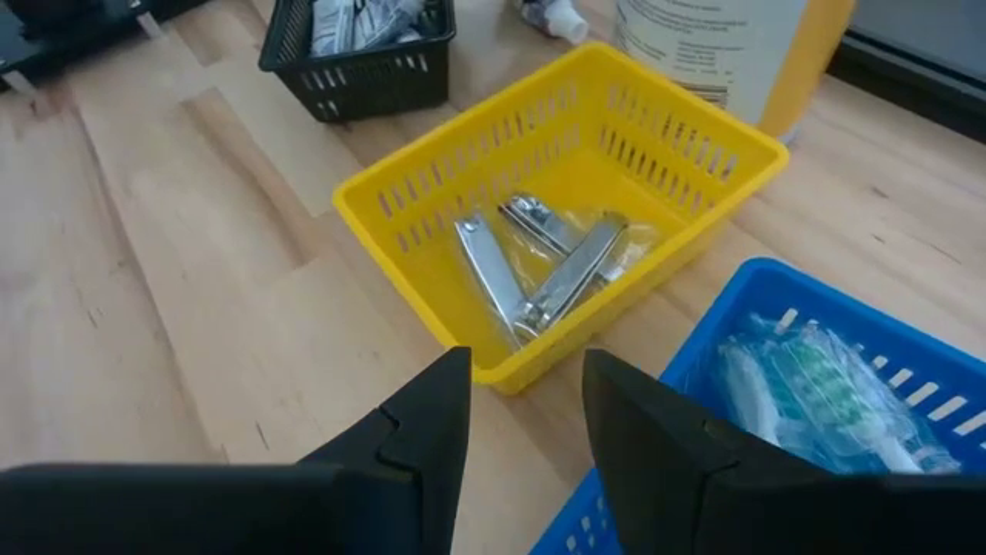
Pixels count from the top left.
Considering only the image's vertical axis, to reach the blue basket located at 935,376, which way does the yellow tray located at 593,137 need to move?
down
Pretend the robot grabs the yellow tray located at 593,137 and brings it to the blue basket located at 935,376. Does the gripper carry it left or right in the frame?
right
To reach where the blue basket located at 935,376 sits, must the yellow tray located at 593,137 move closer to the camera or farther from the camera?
closer
